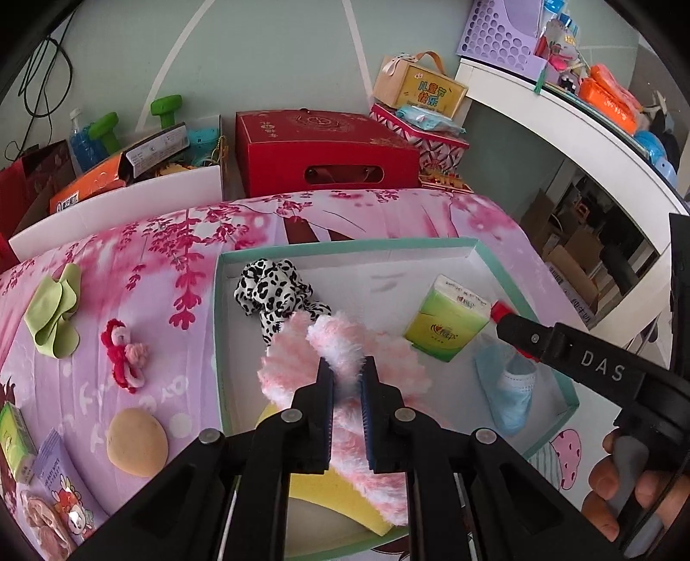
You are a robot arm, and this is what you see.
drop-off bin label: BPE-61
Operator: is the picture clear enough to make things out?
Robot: yeah, it's fairly sharp and evenly lit, though the corners are dark.
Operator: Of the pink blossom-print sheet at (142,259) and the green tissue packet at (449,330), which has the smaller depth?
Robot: green tissue packet
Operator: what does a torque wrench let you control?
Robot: how tightly a bolt gets turned
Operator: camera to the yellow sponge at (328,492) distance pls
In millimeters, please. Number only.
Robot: 111
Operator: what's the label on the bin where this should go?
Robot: the drop-off bin label is BPE-61.
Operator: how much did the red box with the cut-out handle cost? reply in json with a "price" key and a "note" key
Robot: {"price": null, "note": "can't tell what it cost from a photo"}
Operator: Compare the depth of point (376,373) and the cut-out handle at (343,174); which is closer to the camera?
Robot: point (376,373)
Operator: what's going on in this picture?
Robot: a hand-held black gripper is holding a fluffy pink cloth over a shallow white box with a green rim, with various small items and boxes around it on a pink flowery covering.
